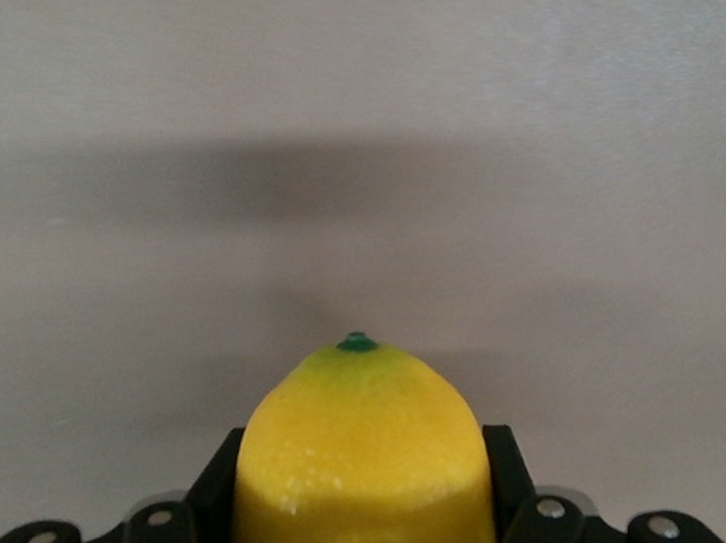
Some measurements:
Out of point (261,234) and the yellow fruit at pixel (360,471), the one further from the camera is point (261,234).
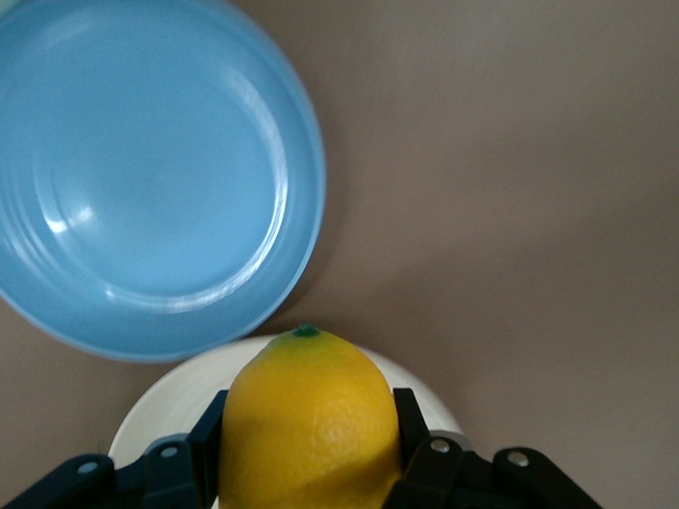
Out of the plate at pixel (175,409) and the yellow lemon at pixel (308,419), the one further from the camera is the plate.
